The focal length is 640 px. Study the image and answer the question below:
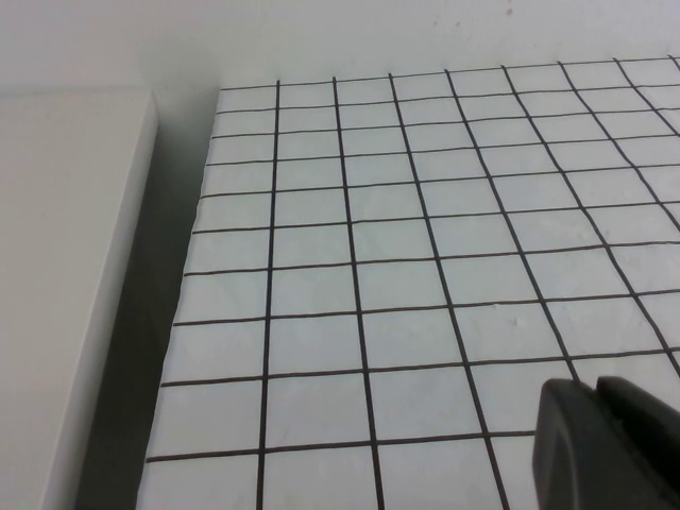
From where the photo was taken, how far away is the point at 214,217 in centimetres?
43.1

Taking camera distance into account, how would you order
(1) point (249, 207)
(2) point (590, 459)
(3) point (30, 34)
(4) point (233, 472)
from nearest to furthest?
(2) point (590, 459), (4) point (233, 472), (1) point (249, 207), (3) point (30, 34)

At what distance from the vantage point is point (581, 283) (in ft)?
1.20

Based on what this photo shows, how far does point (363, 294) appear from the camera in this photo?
368mm

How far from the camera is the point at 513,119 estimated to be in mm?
513

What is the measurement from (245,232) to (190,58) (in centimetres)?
22.0

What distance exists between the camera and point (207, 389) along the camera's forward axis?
1.051 feet

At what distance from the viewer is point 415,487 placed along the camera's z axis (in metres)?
0.28

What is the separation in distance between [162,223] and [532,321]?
1.423ft

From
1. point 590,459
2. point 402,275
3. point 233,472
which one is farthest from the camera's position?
point 402,275

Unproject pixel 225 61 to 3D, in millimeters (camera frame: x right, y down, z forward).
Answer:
(-96, -176, 561)

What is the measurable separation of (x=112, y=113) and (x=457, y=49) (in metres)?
0.30

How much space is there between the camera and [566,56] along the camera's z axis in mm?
583

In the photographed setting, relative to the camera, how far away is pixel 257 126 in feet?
1.72

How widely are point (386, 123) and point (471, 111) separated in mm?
72

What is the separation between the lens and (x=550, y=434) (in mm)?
104

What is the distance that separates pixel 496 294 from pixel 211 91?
1.125ft

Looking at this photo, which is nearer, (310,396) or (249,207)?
(310,396)

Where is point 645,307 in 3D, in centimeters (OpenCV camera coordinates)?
(16.8, 2.4, 35.0)

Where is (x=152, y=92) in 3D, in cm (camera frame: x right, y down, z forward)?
(-16.3, -15.2, 57.5)

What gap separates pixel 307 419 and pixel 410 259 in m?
0.13

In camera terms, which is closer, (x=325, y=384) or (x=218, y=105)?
(x=325, y=384)

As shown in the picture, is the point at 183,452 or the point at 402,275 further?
the point at 402,275
